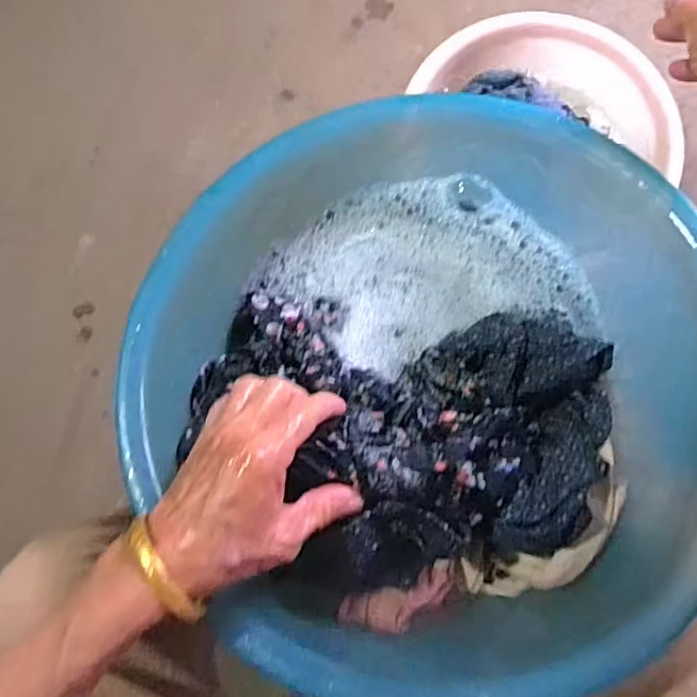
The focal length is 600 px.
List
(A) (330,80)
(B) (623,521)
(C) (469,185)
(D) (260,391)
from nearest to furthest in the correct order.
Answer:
(D) (260,391)
(B) (623,521)
(C) (469,185)
(A) (330,80)

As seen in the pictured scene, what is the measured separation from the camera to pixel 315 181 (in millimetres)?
477

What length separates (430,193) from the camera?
0.488 meters

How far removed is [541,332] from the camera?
0.430 metres

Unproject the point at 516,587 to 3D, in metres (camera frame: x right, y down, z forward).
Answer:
(0.113, 0.160, 0.408)

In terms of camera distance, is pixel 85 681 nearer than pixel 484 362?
Yes

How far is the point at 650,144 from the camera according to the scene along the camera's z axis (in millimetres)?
800

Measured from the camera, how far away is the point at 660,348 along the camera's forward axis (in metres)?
0.411

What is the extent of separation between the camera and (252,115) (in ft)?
3.005

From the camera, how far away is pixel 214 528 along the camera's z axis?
29.4cm

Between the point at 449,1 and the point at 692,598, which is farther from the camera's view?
the point at 449,1

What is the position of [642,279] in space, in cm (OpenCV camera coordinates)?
(21.0, -5.0, 41.9)

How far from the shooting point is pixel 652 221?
0.394 m

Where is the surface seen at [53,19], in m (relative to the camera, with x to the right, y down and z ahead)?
(-0.481, -0.538, 0.967)

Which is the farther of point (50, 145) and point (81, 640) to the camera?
point (50, 145)

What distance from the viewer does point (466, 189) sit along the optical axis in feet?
1.584

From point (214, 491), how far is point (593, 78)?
804 mm

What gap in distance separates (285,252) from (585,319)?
0.815 ft

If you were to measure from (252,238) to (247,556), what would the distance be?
0.841 ft

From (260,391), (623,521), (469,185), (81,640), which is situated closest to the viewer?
(81,640)

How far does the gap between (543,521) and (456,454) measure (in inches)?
2.78

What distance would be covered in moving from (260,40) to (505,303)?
0.691 m

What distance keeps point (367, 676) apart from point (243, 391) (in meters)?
0.168
